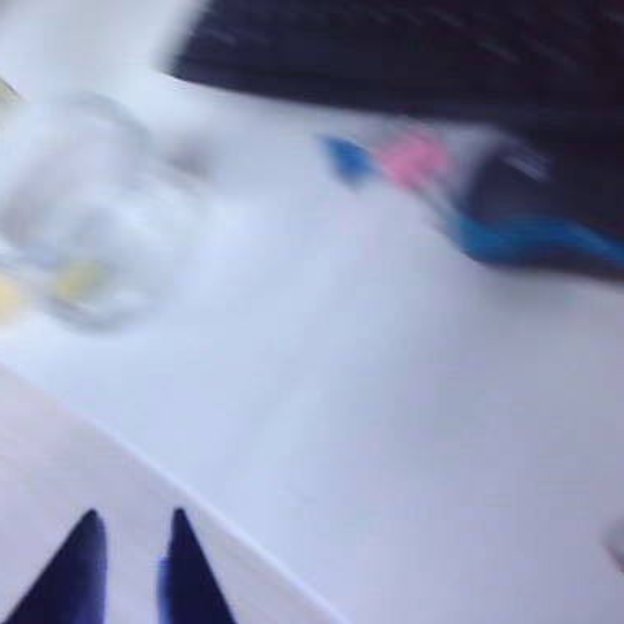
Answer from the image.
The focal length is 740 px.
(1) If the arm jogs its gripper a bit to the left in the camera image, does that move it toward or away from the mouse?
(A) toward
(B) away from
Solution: B
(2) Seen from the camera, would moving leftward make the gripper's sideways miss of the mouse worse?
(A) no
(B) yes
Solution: B
